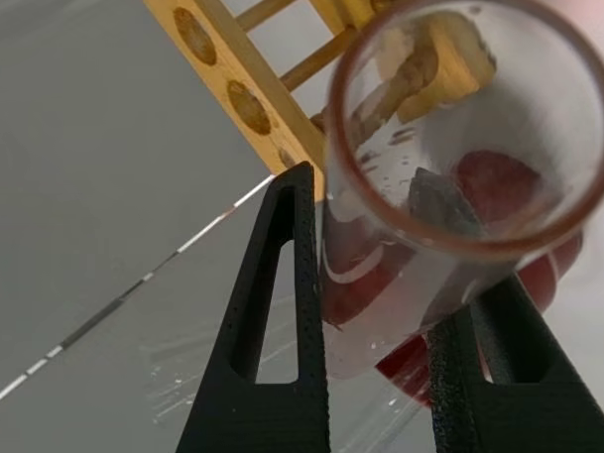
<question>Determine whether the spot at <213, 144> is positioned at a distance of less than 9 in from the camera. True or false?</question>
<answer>False</answer>
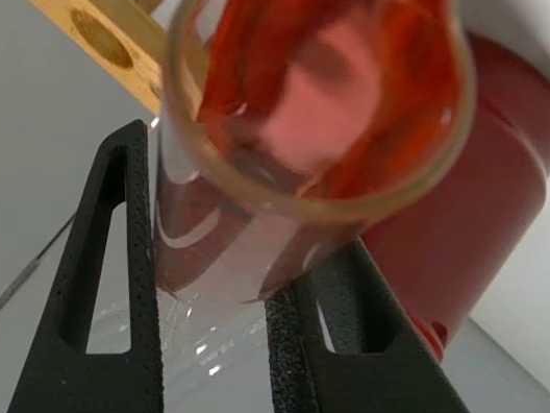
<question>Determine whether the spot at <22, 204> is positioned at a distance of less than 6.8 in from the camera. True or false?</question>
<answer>False</answer>
